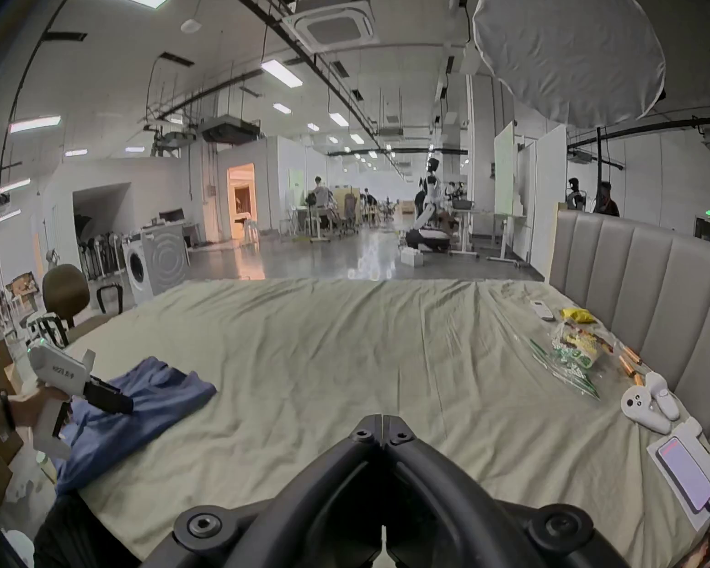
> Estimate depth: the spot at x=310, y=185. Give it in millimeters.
7497 millimeters
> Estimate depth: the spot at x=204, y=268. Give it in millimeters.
4320 millimeters
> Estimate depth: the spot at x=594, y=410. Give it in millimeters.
295 millimeters
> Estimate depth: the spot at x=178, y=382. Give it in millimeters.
463 millimeters
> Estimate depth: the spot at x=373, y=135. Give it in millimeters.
7019 millimeters
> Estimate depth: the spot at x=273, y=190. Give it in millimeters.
6933 millimeters
